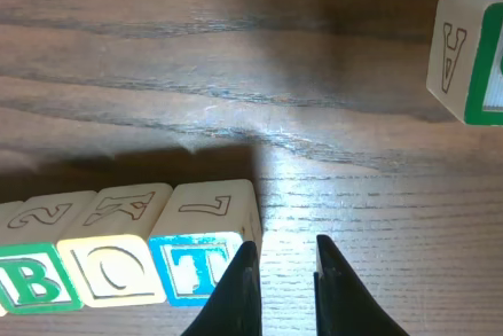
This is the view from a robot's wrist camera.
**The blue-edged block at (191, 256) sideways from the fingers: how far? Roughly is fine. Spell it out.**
three centimetres left

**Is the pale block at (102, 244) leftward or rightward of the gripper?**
left

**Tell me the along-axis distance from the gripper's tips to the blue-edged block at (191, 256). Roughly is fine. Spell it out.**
two centimetres

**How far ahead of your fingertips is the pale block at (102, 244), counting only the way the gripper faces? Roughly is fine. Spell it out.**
two centimetres

